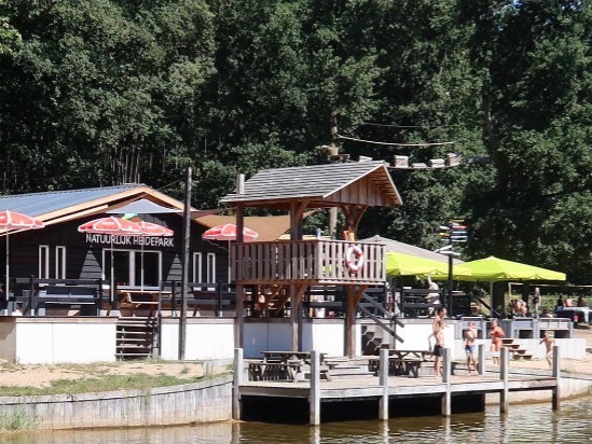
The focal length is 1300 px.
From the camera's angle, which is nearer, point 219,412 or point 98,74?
point 219,412

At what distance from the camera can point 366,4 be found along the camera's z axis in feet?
192

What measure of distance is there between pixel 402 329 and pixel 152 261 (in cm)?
796

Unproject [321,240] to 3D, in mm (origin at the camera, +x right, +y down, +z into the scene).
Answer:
(646, 455, 32147)

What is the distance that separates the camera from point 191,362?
3236cm

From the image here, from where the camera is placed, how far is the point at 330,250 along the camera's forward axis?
32.2 m

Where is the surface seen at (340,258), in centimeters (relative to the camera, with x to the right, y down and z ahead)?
(110, 88, 3231)

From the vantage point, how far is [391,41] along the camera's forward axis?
2321 inches

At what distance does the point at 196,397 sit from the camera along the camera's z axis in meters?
29.2

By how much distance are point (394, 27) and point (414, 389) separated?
3075 centimetres

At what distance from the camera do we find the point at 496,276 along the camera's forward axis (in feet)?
139

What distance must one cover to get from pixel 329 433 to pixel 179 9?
31.1m

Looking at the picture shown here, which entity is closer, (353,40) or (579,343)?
(579,343)

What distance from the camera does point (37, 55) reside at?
167ft

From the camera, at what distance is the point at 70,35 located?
51.1 meters

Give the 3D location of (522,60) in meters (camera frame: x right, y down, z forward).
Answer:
(11.02, -7.86, 62.67)

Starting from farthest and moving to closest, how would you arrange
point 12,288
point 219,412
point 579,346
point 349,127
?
point 349,127 > point 579,346 > point 12,288 > point 219,412

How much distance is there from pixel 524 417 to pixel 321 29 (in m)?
28.6

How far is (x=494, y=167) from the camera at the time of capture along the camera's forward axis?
60.3 metres

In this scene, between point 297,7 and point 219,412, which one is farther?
point 297,7

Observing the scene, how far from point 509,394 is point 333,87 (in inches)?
943

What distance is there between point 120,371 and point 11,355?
8.89 ft

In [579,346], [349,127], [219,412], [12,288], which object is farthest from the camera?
[349,127]
